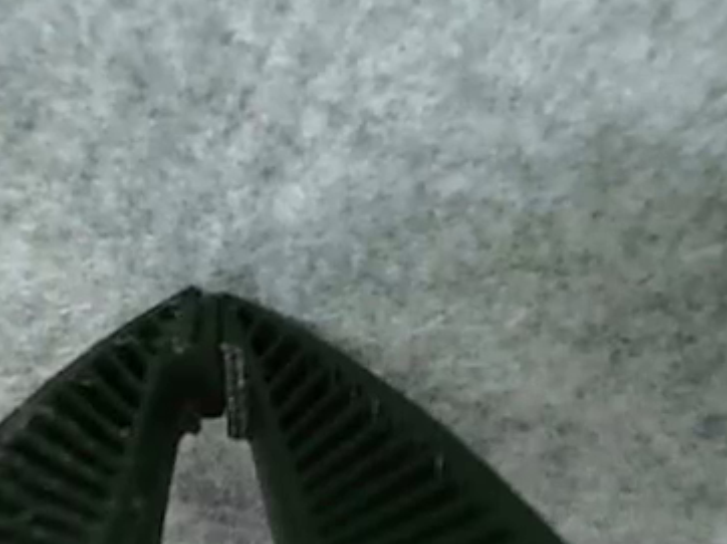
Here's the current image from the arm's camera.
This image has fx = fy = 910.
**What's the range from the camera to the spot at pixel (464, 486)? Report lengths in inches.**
Approximately 3.7 inches.

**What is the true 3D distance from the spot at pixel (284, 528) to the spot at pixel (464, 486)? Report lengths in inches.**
Approximately 0.7 inches.

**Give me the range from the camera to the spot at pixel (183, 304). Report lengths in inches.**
Approximately 4.6 inches.

